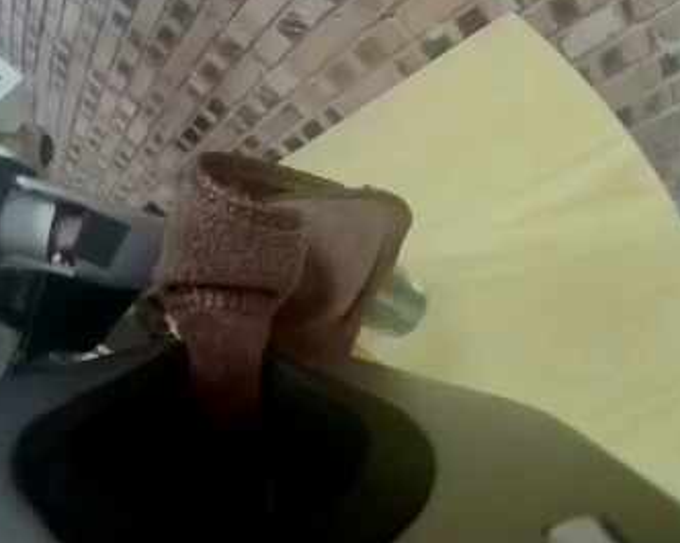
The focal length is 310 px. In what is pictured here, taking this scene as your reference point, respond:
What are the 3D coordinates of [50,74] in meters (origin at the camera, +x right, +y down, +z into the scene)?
(-0.809, -0.541, 0.497)

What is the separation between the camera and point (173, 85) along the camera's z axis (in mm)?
530

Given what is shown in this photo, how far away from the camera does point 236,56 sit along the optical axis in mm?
469

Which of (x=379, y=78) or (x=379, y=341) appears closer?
(x=379, y=341)

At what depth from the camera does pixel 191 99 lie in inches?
22.11

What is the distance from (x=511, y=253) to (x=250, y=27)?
52.2 cm

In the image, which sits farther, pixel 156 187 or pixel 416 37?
pixel 156 187

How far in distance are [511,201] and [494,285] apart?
0.07 meters

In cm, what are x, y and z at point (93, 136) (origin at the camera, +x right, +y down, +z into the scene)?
(-77.6, -41.0, 70.6)

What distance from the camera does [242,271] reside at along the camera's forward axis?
3.46 inches

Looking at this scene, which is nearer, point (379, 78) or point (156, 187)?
point (379, 78)

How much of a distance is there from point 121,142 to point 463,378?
3.249ft

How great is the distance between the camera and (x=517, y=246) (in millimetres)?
233

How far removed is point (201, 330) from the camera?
8.8 centimetres

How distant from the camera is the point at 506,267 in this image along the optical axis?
23.1 centimetres

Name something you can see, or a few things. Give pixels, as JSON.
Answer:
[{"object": "cloth", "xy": [271, 255]}]

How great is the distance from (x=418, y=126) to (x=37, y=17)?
3.058 feet

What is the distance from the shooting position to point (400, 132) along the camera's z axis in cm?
41.6
